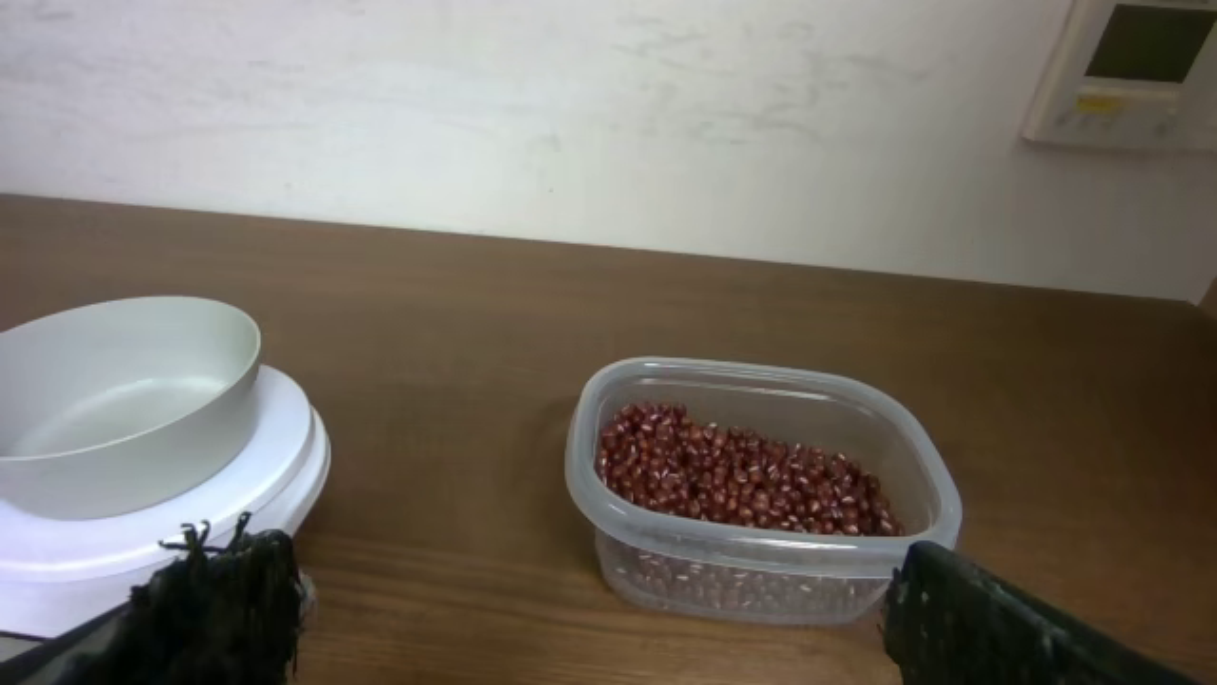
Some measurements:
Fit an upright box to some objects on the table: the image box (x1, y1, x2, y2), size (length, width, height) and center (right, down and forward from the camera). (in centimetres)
1. clear plastic container: [565, 358, 962, 624]; [15.8, 11.5, 7.6]; [6.1, 7.6, 29.0] cm

